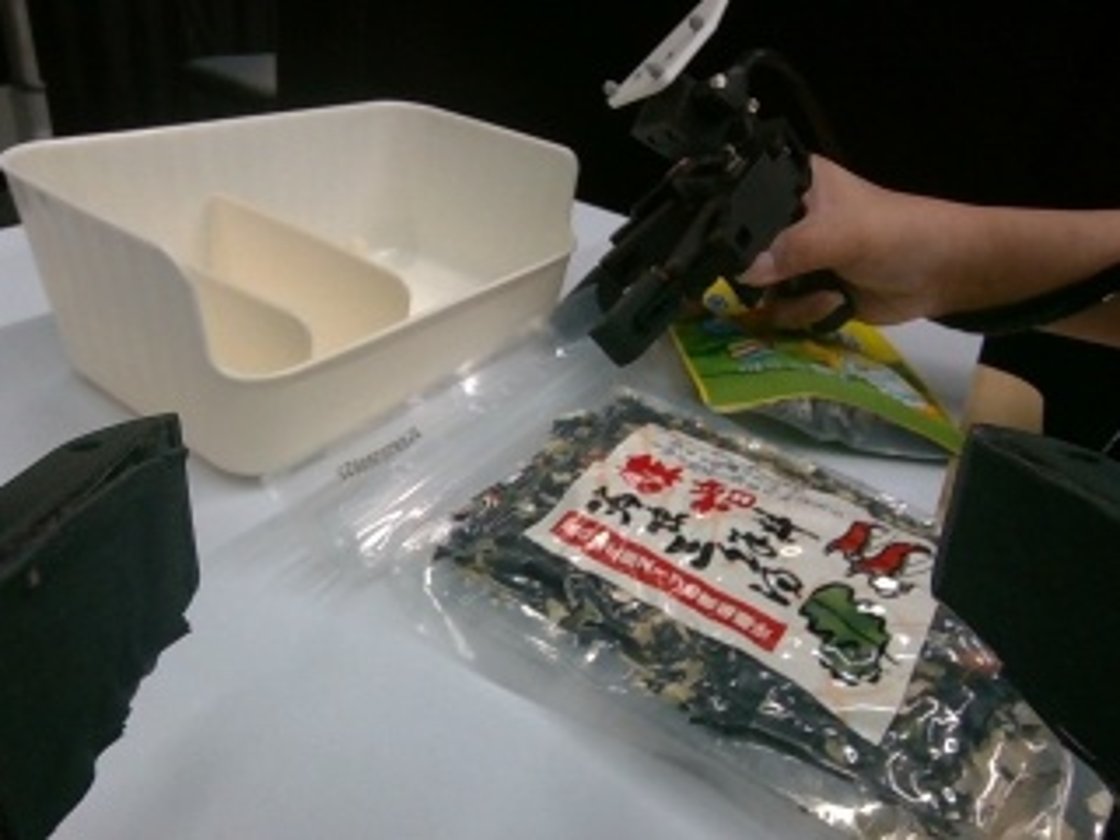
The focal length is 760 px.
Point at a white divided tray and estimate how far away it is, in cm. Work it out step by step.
Pixel: (295, 257)
Edge pixels: (58, 318), (569, 258)
Apparent span = √((569 − 58)² + (318 − 258)²) = 515 px
Physical span ≈ 22.8 cm
Depth = focal length × physical span / apparent span = 760 × 22.8 / 515 = 33.6 cm
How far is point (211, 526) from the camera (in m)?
0.262
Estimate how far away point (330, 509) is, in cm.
27.6
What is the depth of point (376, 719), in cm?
20.8
